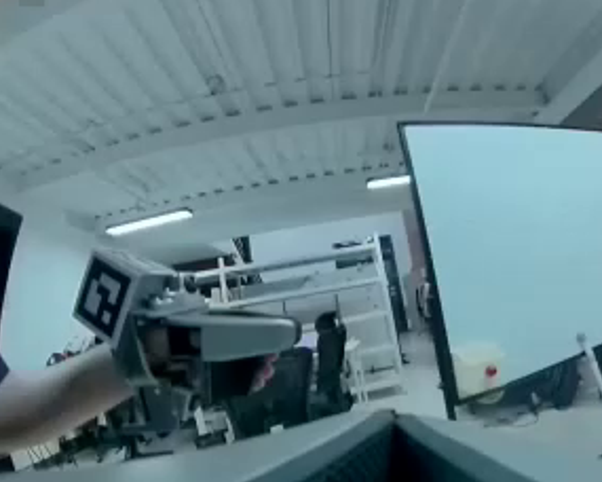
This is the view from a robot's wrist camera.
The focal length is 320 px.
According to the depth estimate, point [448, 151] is 0.95 m from the camera.
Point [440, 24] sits 1.82 m from the camera.
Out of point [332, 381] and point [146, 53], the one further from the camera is point [332, 381].
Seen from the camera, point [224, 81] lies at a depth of 2.38 m.
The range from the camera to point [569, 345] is 0.78 m.
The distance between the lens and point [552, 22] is 1.60 m.
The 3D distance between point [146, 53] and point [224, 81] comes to 0.60 m.
